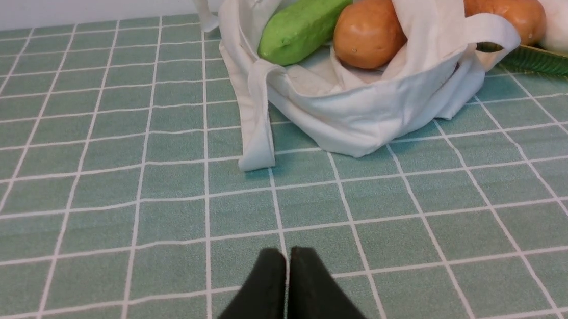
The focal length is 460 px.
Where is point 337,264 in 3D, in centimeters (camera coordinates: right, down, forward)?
(3.2, 6.4, 27.8)

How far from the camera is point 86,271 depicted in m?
0.276

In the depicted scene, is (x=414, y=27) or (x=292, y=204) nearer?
(x=292, y=204)

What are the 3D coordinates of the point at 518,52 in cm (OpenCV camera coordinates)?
(20.7, -9.4, 41.3)

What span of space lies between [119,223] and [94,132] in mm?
109

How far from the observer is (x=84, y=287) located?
0.268 metres

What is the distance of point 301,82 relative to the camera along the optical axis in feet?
1.365

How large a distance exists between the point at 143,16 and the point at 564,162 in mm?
452

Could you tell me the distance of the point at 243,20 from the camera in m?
0.384

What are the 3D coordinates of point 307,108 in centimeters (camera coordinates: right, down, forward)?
(1.7, -3.7, 32.9)

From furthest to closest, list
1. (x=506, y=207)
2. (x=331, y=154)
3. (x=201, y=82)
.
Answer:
(x=201, y=82)
(x=331, y=154)
(x=506, y=207)

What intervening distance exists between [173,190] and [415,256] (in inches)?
6.67

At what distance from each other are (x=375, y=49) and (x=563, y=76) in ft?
0.582

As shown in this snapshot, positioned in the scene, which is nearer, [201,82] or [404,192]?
[404,192]

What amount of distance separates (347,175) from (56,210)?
8.03 inches

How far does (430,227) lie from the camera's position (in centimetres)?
29.9

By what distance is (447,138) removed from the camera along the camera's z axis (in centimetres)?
36.6

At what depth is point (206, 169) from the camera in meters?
0.342

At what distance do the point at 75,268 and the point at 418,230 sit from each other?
0.215 metres

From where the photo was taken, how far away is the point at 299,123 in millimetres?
345

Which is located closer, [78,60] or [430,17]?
[430,17]

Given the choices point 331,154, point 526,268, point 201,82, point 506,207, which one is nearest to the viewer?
point 526,268

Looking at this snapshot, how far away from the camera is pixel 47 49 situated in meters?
0.485
